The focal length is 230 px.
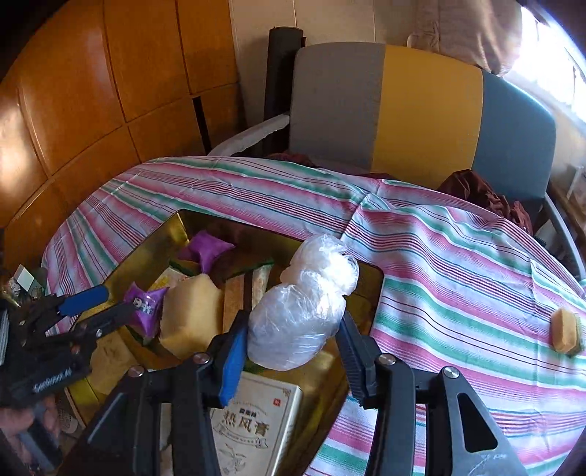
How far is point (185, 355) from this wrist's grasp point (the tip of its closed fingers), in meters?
0.112

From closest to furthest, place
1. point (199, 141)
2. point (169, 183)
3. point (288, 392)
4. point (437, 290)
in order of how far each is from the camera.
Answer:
point (288, 392) < point (437, 290) < point (169, 183) < point (199, 141)

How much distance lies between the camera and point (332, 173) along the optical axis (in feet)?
1.363

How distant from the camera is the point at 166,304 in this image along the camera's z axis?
190 millimetres

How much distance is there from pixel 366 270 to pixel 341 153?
0.774 m

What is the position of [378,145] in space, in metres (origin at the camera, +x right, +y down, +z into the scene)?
(0.325, -0.416, 0.730)

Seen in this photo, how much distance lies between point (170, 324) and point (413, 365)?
222mm

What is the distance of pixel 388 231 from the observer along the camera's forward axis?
0.954ft

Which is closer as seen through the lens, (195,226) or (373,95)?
(195,226)

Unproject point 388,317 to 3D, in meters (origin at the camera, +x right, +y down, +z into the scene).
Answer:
(0.096, 0.061, 0.203)

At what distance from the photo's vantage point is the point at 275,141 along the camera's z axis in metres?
0.950

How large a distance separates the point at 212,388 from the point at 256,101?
144.8 cm

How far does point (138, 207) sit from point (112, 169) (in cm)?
52.6

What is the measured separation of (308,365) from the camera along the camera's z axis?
0.187 meters

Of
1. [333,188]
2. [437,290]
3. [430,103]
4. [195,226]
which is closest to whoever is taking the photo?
[437,290]

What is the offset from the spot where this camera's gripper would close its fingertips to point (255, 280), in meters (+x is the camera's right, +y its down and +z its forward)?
(-0.037, -0.013, 0.088)

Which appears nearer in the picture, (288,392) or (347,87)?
(288,392)

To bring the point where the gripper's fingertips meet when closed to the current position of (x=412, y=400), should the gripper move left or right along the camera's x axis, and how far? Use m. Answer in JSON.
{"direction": "right", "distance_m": 0.035}

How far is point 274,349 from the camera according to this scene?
99mm

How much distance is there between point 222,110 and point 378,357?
138.0 centimetres

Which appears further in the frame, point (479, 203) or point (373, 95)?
point (373, 95)

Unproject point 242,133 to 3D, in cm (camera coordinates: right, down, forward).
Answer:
(-18.0, -44.6, 71.5)

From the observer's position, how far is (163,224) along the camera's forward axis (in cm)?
26.7

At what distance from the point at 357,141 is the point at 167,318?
0.854 m

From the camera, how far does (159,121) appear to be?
0.772 m

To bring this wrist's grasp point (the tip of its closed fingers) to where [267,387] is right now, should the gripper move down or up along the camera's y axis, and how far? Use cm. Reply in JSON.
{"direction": "down", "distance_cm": 4.6}

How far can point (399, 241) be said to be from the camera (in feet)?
0.874
